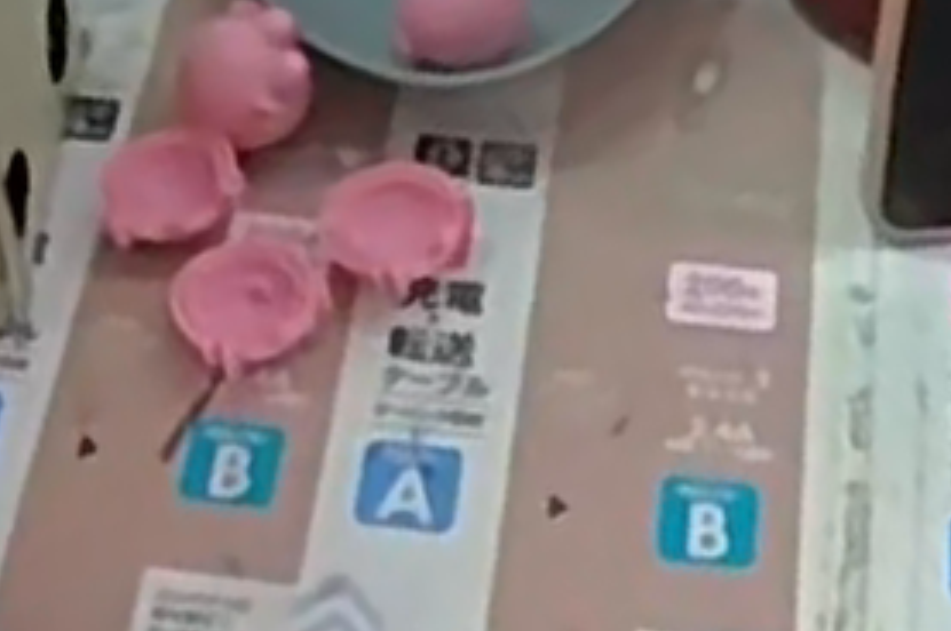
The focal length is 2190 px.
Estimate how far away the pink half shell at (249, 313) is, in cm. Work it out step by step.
Opposite edges: (168, 305), (331, 305)
True span ≈ 3.4 cm
Apparent span = 331 - 168 = 163 px
Depth = focal length * true span / apparent span = 2190 * 3.4 / 163 = 45.7 cm
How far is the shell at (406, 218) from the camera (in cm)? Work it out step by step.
Opposite edges: (318, 226), (475, 226)
True span ≈ 3.4 cm
Apparent span = 475 - 318 = 157 px
Depth = focal length * true span / apparent span = 2190 * 3.4 / 157 = 47.4 cm
